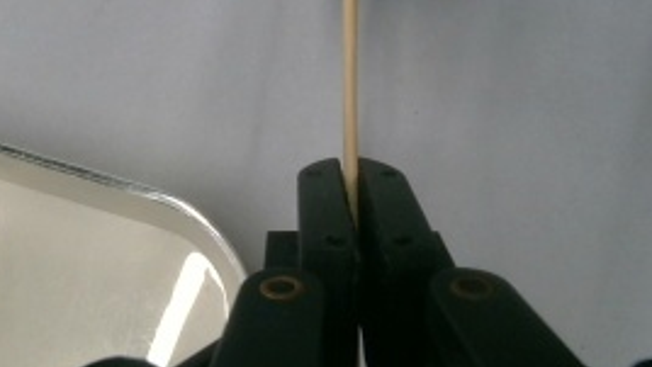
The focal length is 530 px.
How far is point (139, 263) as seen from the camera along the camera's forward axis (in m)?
0.126

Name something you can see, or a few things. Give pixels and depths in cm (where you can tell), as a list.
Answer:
- thin wooden skewer (349, 64)
- small white tray (142, 200): 11.2 cm

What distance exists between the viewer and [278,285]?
7.2 cm

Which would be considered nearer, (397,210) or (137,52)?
(397,210)

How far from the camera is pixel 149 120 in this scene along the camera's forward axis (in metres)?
0.132

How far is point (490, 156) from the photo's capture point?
0.130 m

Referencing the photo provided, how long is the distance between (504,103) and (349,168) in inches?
2.14

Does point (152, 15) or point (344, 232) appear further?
point (152, 15)

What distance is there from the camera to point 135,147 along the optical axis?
13.1 cm

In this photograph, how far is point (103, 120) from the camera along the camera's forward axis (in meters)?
0.132

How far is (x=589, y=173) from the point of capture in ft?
0.426

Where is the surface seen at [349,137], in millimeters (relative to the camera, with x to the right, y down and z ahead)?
(4, -9, 99)

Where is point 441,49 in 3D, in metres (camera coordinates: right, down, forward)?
(0.028, -0.033, 0.133)

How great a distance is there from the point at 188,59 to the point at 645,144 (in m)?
0.114

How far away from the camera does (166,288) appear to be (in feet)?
0.411

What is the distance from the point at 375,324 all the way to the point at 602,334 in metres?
0.075

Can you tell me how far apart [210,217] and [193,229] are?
14 millimetres
